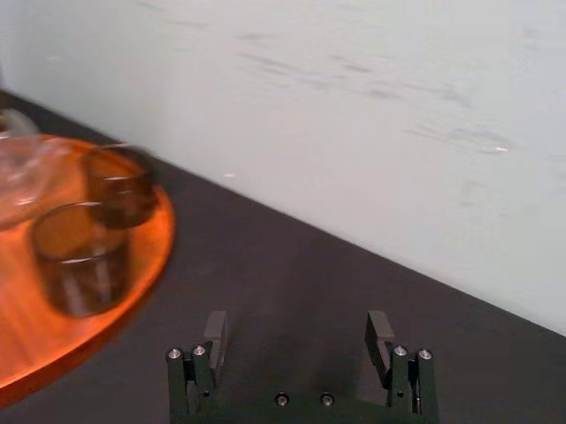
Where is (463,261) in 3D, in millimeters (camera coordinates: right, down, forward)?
(196, 48, 380)

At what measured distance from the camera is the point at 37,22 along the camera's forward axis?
0.479 metres

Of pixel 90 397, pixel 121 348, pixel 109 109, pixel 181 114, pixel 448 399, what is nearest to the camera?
pixel 90 397

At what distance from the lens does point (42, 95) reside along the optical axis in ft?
1.786

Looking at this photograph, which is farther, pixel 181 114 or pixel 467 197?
pixel 181 114

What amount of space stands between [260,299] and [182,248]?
0.315 ft

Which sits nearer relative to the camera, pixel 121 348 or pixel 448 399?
pixel 121 348

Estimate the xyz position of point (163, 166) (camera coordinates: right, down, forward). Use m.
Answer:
(-0.167, -0.070, 0.476)

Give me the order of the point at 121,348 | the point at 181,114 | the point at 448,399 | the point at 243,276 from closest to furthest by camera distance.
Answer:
the point at 121,348 → the point at 448,399 → the point at 243,276 → the point at 181,114

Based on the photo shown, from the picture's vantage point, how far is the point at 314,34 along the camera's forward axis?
33.7 cm

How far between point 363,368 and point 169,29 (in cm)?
41.2

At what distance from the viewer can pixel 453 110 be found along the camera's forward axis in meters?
0.318

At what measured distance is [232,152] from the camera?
442 millimetres

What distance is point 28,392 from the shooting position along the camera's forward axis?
211mm

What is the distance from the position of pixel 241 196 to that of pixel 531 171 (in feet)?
1.029

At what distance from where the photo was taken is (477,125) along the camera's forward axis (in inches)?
12.44

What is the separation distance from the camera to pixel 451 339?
1.067 ft

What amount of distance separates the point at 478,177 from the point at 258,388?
0.276 metres

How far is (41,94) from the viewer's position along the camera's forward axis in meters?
0.543

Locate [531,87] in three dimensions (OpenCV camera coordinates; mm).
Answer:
(205, -108, 287)

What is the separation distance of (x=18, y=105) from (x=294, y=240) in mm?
489

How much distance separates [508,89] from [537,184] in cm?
9.2

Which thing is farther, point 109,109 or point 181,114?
point 109,109
